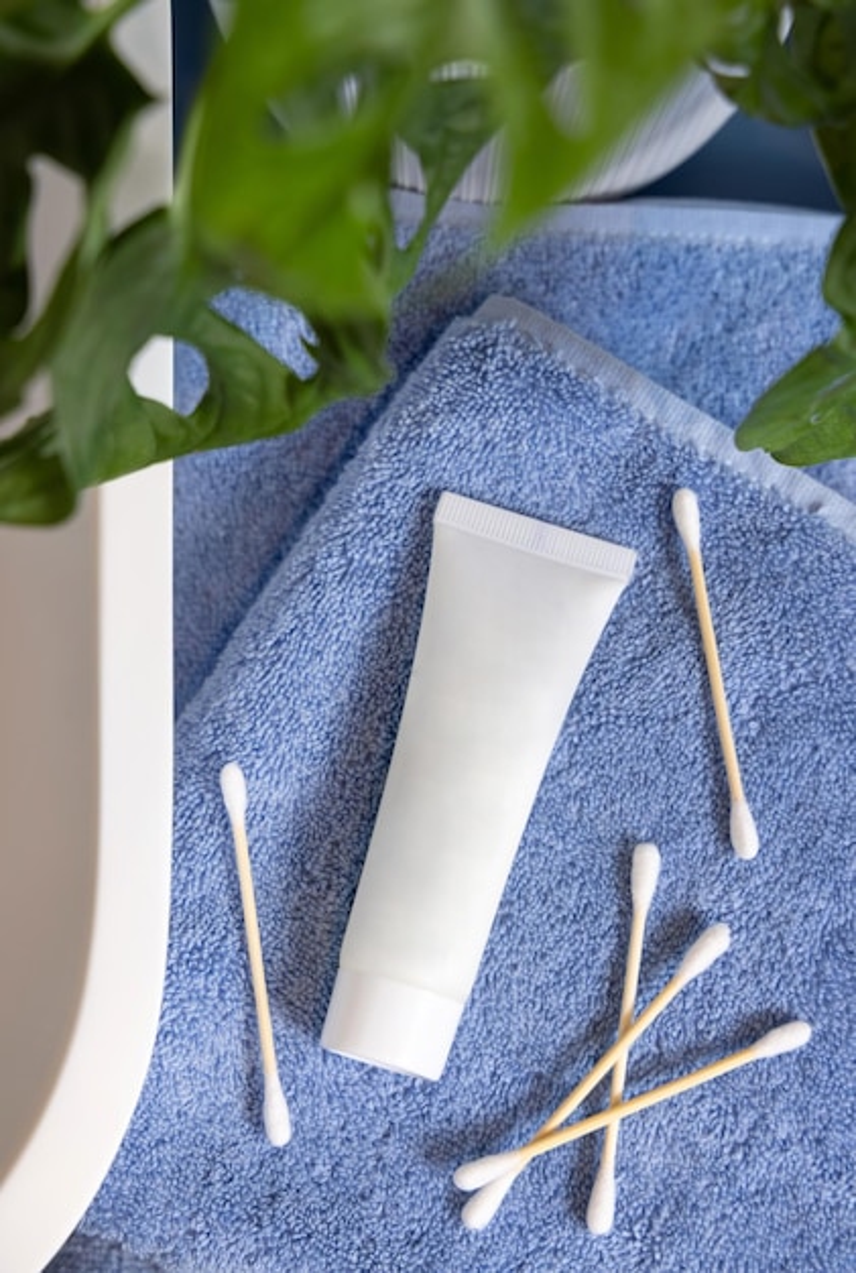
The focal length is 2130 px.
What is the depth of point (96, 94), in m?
0.267
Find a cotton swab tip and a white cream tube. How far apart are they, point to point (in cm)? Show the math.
Cotton swab tip: pixel (275, 1111), depth ≈ 39.7 cm
White cream tube: pixel (464, 771), depth ≈ 38.8 cm
Offset in the image plane ≈ 7.3 cm
Depth offset = 39.7 − 38.8 = 0.9 cm
Distance = √(offset in the image plane² + depth offset²) = √(7.3² + 0.9²) = 7.4 cm
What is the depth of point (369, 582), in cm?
40.1
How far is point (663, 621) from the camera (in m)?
0.406
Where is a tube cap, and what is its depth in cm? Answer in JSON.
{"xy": [391, 1023], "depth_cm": 38.2}
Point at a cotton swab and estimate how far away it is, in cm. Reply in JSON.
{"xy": [257, 964], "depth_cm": 39.6}
